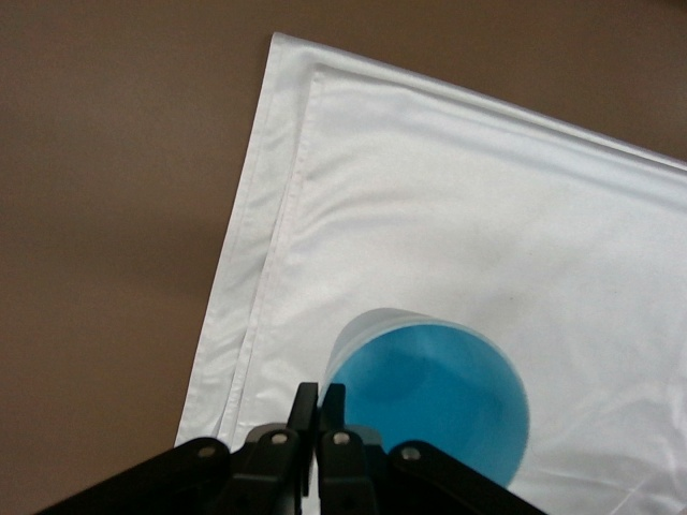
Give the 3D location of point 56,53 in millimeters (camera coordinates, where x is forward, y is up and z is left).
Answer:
(353, 179, 248)

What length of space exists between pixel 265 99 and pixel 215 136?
5.7cm

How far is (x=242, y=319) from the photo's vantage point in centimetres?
40.3

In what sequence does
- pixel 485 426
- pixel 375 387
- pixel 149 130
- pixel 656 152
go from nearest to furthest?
pixel 485 426
pixel 375 387
pixel 149 130
pixel 656 152

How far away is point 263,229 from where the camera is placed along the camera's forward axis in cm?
38.8

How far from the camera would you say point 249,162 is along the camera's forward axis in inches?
14.84

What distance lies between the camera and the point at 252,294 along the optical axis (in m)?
0.40

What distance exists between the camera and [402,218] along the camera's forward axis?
39.4 cm

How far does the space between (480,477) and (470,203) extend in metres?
0.33

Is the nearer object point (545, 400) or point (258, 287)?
point (258, 287)

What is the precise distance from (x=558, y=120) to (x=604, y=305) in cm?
19.2

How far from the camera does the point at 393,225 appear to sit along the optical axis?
0.40 m

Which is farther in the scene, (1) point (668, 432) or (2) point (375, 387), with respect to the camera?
(1) point (668, 432)

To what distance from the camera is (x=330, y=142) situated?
1.229ft

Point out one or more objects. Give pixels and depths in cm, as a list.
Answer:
- cloth (483, 215): 39.8 cm
- cup (429, 403): 21.2 cm

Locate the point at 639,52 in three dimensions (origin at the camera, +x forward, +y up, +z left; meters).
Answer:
(0.380, 0.194, -0.269)

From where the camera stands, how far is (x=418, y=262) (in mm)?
403

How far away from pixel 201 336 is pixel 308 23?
30.5 cm
